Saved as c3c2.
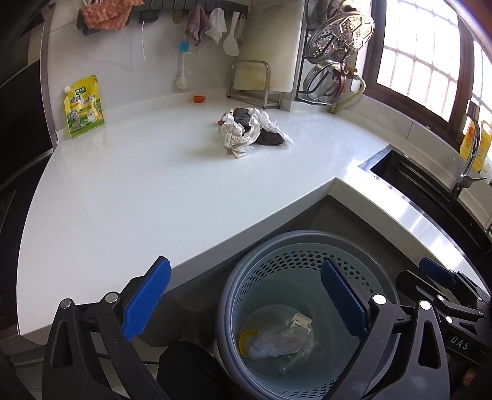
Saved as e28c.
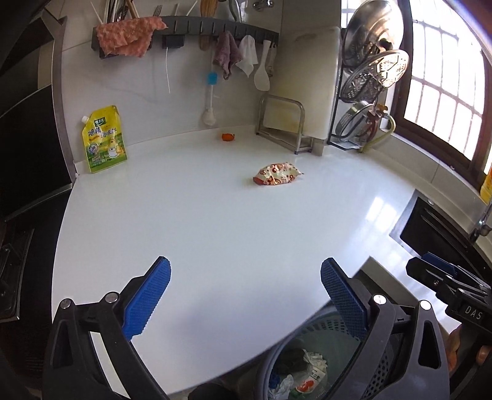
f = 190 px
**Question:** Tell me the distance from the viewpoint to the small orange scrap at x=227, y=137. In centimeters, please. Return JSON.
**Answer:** {"estimate_cm": 61.4}

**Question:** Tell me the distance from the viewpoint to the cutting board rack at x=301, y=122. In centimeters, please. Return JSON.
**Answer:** {"estimate_cm": 50.8}

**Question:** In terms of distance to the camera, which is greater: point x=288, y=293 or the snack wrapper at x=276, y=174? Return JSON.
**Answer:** {"estimate": "snack wrapper at x=276, y=174"}

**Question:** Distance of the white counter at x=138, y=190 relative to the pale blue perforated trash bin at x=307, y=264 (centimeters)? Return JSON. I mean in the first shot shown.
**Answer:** {"estimate_cm": 29.9}

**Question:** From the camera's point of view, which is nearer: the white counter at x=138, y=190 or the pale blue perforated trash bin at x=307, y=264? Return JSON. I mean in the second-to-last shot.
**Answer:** {"estimate": "white counter"}

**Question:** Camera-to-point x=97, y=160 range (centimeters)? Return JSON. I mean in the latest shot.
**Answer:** {"estimate_cm": 40.6}

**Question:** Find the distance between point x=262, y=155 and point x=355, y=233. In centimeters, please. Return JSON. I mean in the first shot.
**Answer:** {"estimate_cm": 22.0}

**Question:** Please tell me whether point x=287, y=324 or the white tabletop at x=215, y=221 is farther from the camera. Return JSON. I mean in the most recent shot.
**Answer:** {"estimate": "white tabletop at x=215, y=221"}

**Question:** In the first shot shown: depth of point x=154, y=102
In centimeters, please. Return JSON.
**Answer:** {"estimate_cm": 51.7}

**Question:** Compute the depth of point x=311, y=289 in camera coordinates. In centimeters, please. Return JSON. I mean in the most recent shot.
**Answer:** {"estimate_cm": 21.5}

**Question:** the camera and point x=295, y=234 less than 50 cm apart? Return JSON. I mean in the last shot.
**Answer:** {"estimate": true}

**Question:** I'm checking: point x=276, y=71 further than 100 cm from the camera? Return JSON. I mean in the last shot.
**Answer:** {"estimate": false}

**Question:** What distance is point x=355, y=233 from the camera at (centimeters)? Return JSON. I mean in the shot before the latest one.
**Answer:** {"estimate_cm": 30.4}

